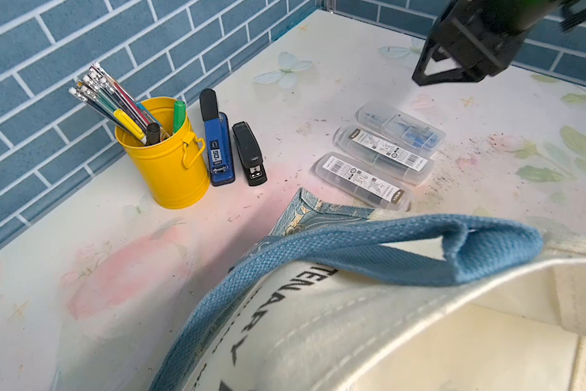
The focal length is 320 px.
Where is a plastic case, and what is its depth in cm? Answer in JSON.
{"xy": [380, 191], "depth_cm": 42.9}
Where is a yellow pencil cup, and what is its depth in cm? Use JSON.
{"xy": [171, 164], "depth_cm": 42.4}
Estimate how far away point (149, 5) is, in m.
0.501
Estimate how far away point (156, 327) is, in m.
0.386
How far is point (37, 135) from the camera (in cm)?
47.7
